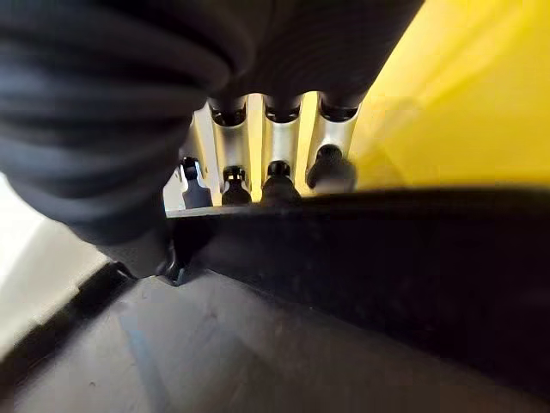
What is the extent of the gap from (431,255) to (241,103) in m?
0.091

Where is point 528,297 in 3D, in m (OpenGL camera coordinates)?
(0.038, -0.011, -0.038)

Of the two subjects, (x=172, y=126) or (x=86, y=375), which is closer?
(x=172, y=126)

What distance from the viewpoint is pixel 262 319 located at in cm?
7.5

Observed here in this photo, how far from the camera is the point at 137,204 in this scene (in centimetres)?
6.9

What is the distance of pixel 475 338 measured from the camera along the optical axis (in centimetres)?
4.5

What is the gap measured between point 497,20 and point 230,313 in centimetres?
26.6

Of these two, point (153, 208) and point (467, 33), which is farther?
point (467, 33)

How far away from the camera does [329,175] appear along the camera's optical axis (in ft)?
0.392

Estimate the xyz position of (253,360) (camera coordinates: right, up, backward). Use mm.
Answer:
(-2, -35, -67)

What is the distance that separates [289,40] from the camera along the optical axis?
0.061 meters

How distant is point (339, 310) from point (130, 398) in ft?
0.243

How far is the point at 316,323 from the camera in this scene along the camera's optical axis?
0.213ft

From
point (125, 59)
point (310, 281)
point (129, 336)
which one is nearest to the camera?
point (125, 59)

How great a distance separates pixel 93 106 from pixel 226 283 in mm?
63

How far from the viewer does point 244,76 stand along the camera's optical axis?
0.072 m

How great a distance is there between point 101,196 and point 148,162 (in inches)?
0.53

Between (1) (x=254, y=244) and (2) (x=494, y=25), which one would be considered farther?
(2) (x=494, y=25)

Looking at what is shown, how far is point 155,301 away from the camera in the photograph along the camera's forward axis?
114mm

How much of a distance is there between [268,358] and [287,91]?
0.243 feet

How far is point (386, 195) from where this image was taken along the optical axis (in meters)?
0.048

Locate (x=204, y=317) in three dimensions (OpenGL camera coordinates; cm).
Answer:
(-1.9, -3.2, -8.8)

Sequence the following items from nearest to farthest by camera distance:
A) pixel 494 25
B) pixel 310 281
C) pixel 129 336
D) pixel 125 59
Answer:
pixel 125 59
pixel 310 281
pixel 129 336
pixel 494 25
